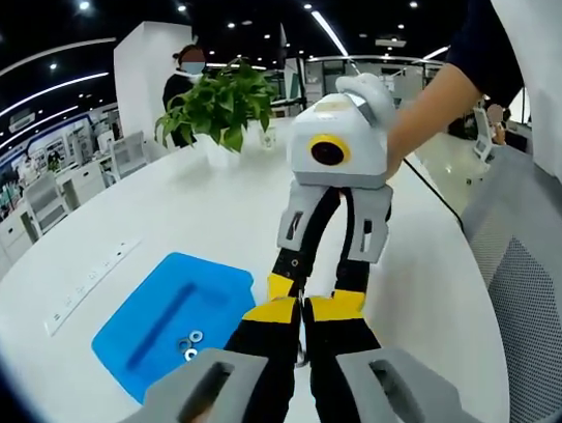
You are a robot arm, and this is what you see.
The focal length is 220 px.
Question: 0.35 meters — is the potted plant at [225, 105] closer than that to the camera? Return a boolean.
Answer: false

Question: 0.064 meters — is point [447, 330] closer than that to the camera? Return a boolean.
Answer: false

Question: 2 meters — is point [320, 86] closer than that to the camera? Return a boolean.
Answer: false

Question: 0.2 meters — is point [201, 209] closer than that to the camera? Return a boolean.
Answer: false

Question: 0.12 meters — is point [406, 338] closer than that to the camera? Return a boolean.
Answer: false

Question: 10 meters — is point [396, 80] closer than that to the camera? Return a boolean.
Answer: true

